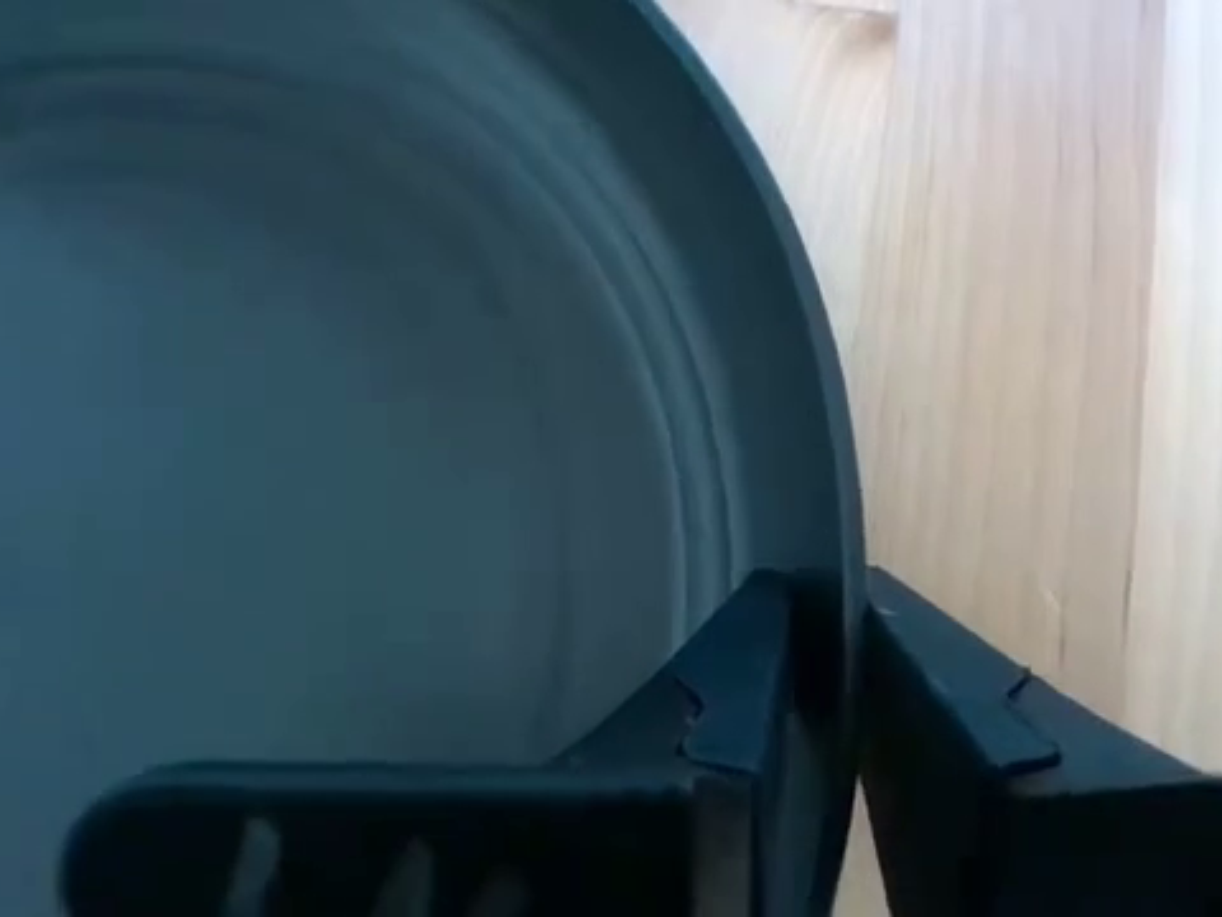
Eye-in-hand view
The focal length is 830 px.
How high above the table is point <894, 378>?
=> Its height is 0.0 centimeters.
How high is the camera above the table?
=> The camera is at 12.9 centimeters.
